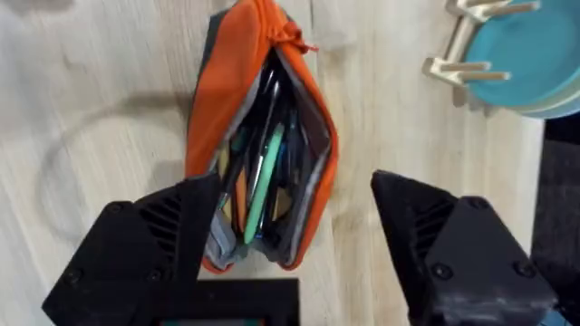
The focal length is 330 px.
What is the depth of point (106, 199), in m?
0.297
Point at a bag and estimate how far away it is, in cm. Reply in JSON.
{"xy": [258, 136], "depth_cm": 28.3}
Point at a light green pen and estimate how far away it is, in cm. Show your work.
Pixel: (263, 181)
Opposite edges: (246, 242), (280, 123)
Apparent size = sqrt((280 - 246)^2 + (242 - 123)^2) = 124 px
Physical size ≈ 11.4 cm
Distance = focal length * physical size / apparent size = 330 * 11.4 / 124 = 30.3 cm
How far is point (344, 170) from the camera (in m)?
0.363
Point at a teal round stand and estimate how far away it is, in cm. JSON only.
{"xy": [525, 54], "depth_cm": 31.2}
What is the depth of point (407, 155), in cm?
38.4
